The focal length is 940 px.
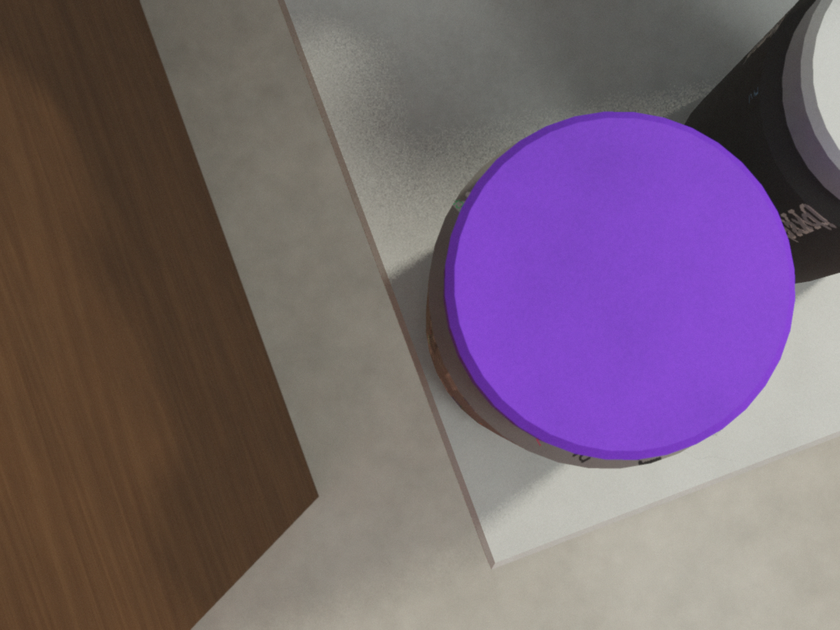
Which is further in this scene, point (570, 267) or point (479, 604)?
point (479, 604)

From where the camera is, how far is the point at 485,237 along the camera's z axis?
20.1 centimetres

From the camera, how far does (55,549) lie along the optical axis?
1.207 ft

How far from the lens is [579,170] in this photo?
202 millimetres

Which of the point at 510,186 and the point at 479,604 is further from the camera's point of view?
the point at 479,604

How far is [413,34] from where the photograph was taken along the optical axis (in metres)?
0.33

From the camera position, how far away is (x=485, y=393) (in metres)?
0.20

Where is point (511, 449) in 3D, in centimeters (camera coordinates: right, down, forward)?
(3.1, 4.5, 31.4)

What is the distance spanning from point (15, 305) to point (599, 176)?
0.31 meters

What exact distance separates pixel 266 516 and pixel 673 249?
2.079 ft

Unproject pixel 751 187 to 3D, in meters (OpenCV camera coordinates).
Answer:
(0.071, -0.027, 0.202)

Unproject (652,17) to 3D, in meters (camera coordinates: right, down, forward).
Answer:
(0.081, -0.103, 0.326)

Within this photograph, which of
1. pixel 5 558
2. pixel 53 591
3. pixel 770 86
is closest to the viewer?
pixel 770 86

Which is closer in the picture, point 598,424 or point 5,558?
point 598,424

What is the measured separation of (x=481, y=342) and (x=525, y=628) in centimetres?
98.5

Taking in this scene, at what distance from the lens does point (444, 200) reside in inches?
12.62

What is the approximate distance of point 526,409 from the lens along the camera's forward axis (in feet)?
0.65

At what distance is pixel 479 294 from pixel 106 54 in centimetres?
73.4

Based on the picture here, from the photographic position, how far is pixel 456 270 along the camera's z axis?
7.90 inches

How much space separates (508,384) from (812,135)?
0.09 metres

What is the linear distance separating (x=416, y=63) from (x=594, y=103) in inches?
2.48

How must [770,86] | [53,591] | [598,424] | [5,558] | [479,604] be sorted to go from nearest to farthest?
[598,424] < [770,86] < [5,558] < [53,591] < [479,604]

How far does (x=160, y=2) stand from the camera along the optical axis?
1.17 metres
